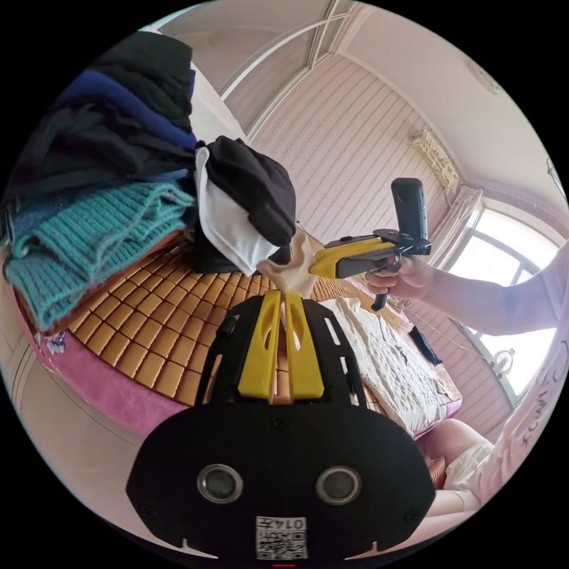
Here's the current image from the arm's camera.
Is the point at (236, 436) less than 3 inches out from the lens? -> Yes.
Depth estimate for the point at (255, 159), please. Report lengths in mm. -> 323 millimetres.
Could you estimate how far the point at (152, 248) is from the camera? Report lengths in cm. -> 20.5 centimetres.
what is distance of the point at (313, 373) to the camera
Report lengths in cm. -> 6.8 centimetres.
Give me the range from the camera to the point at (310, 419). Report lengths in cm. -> 4.6 centimetres.
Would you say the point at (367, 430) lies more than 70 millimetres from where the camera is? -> No.
